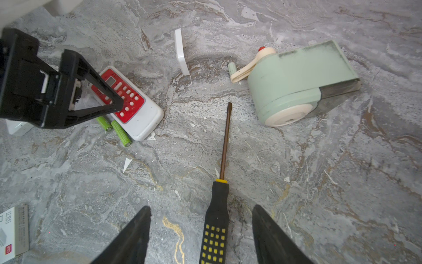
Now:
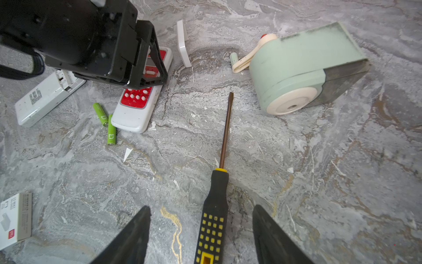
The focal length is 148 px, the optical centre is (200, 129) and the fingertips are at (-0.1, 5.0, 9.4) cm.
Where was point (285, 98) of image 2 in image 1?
[283, 114]
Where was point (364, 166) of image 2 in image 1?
[353, 175]
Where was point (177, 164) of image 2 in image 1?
[178, 174]
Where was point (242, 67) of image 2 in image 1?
[240, 77]
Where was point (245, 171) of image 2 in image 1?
[244, 181]
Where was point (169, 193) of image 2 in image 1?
[170, 203]
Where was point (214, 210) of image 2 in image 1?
[216, 222]
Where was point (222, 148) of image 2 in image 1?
[222, 158]
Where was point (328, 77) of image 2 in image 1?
[324, 95]
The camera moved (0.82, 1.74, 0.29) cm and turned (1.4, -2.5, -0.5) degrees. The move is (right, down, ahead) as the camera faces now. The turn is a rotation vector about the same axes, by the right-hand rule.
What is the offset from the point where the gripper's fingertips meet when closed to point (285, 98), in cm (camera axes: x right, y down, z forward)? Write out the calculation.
Same point in image 1: (283, 114)
Lens distortion: small
Corrected for the turn = (283, 114) rotated by (-1.4, 2.5, 0.5) degrees = (292, 118)
Parallax in y = 118 - 98 = 20 px
Pixels from centre = 118 - 129 = -11 px
Depth = (focal length * move down - pixels from centre * move ahead) / parallax = (148 * 1.74 - (-11) * 0.29) / 20 = (257.52 - (-3.19)) / 20 = 260.71 / 20 = 13.0 cm
Right of the camera = (x - centre x) * depth / focal length = (285 - 200) * 13.0 / 148 = 7.5 cm
Down from the camera = (y - centre y) * depth / focal length = (98 - 129) * 13.0 / 148 = -2.7 cm
From the fingertips = (right, down, depth) - fingertips = (7.5, -2.7, 13.0) - (-0.1, 5.0, 9.4) = (7.6, -7.7, 3.6) cm
Would closing now pinch that exact spot? no
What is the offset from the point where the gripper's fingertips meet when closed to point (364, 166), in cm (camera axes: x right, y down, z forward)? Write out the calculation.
Same point in image 1: (353, 175)
Lens distortion: small
Corrected for the turn = (353, 175) rotated by (-1.4, 2.5, 0.5) degrees = (368, 183)
Parallax in y = 183 - 166 = 17 px
Pixels from centre = 183 - 129 = 54 px
Depth = (focal length * move down - pixels from centre * move ahead) / parallax = (148 * 1.74 - 54 * 0.29) / 17 = (257.52 - 15.66) / 17 = 241.86 / 17 = 14.2 cm
Right of the camera: about 15.8 cm
Down from the camera: about 3.4 cm
From the fingertips = (right, down, depth) - fingertips = (15.8, 3.4, 14.2) - (-0.1, 5.0, 9.4) = (15.9, -1.6, 4.8) cm
Would closing now pinch that exact spot? no
